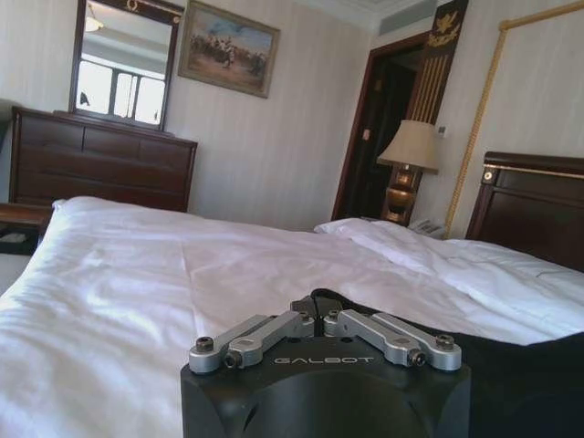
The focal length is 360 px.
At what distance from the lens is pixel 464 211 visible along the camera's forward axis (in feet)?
7.692

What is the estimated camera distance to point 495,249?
1.792 m

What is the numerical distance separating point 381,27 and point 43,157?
3101mm

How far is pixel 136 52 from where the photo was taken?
2.822m

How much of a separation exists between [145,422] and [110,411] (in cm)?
4.3

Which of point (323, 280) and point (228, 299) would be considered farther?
point (323, 280)

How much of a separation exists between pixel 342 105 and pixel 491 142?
1754mm

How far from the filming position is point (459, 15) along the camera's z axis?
255.4 cm

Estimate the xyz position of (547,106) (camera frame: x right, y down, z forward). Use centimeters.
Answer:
(138.2, -64.2, 194.8)

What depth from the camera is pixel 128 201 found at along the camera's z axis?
2.661m

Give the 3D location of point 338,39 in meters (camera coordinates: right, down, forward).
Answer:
(0.439, -1.788, 3.473)

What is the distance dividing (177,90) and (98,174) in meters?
1.017

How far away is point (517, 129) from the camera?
2.085m

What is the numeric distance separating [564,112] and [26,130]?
3186mm

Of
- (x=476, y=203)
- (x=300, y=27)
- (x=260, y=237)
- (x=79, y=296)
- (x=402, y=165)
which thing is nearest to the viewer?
(x=79, y=296)

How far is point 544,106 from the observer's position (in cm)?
196.4

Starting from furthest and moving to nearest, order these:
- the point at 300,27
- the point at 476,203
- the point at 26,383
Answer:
the point at 300,27
the point at 476,203
the point at 26,383

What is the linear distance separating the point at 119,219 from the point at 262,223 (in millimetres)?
2558

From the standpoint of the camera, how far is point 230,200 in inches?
136.19

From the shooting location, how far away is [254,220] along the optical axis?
3.599 m

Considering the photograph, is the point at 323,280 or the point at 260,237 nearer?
the point at 323,280

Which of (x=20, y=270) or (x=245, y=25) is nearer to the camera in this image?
(x=20, y=270)

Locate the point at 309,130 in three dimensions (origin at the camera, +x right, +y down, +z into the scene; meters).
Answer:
(0.160, -0.937, 3.595)
